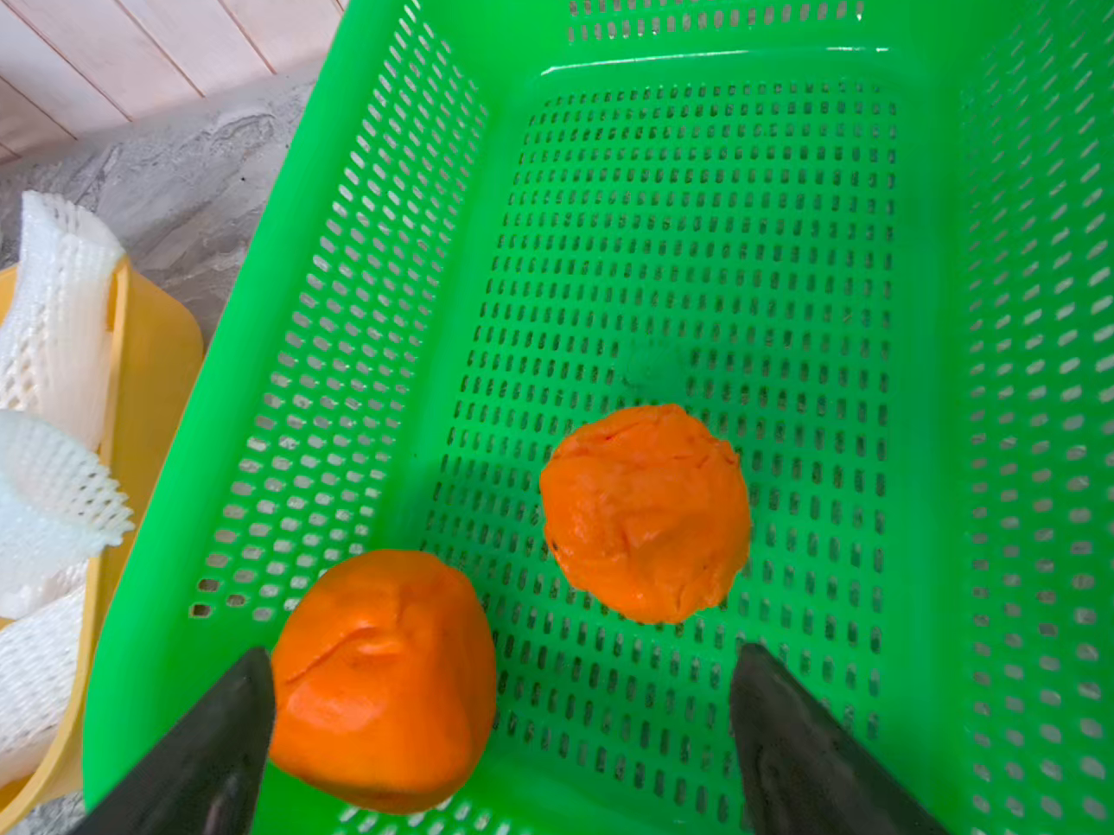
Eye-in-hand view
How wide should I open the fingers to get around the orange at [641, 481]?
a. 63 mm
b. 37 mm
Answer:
a
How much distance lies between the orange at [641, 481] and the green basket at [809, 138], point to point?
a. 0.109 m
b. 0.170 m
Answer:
b
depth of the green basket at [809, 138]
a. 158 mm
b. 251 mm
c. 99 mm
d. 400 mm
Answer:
b
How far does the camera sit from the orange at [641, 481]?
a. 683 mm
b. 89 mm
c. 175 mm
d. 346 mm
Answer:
c
